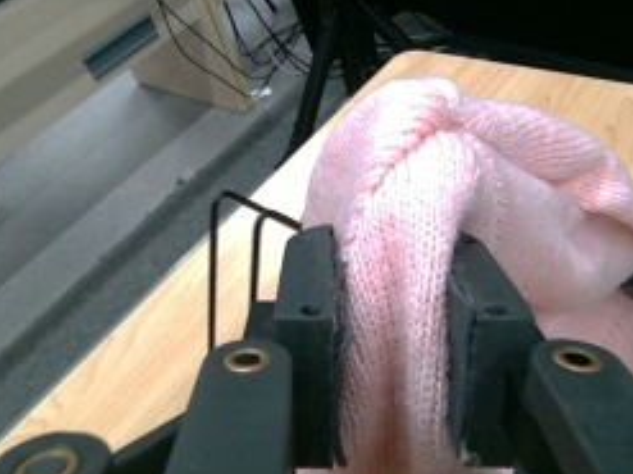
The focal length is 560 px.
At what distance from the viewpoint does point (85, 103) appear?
199.6cm

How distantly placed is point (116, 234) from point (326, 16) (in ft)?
2.546

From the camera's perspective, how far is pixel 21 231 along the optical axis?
1.570 m

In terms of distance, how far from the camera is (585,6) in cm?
118.2

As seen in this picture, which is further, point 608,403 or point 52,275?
point 52,275

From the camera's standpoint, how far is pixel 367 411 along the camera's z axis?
0.090 m

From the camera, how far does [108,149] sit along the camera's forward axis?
1.748 meters

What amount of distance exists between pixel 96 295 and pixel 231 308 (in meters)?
1.017

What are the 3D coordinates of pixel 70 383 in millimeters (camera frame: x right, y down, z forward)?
(-183, 109, 413)

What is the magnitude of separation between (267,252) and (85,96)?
3.528 ft

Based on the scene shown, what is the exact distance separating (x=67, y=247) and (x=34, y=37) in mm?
535

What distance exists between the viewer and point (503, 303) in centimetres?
8.0

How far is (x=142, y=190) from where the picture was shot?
5.124ft

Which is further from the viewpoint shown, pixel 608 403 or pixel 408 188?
pixel 408 188

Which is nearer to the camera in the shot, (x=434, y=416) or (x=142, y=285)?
(x=434, y=416)

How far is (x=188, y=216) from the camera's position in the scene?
144.0 centimetres

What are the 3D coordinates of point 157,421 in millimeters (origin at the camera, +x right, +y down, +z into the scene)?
(-106, 124, 372)

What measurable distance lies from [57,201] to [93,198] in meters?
0.126

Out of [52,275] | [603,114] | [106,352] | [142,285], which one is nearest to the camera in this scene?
[106,352]

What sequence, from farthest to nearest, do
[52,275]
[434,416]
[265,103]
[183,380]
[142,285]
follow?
[265,103]
[52,275]
[142,285]
[183,380]
[434,416]

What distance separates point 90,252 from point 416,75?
3.693 feet

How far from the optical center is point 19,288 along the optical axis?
1.413m

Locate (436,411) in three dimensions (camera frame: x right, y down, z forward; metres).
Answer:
(0.019, 0.027, 0.085)
